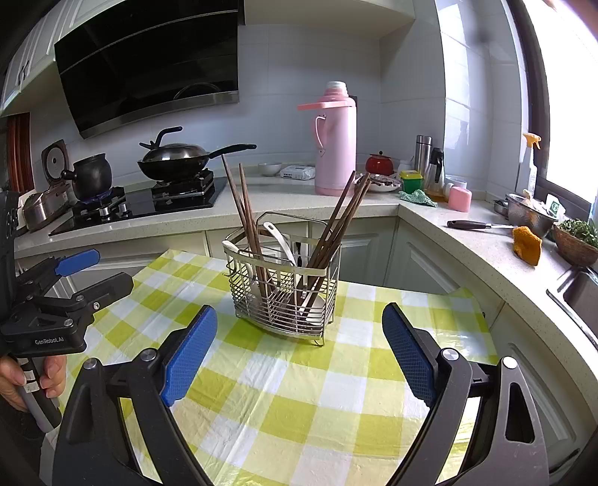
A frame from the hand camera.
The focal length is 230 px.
The 3D distance between point x=246, y=69 and point x=388, y=151 comes to 32.2 inches.
distance from point x=323, y=237 to point x=176, y=359 is roughly 10.2 inches
Behind point x=431, y=277, at a greater camera distance, sits point x=361, y=98, by 17.3 inches.
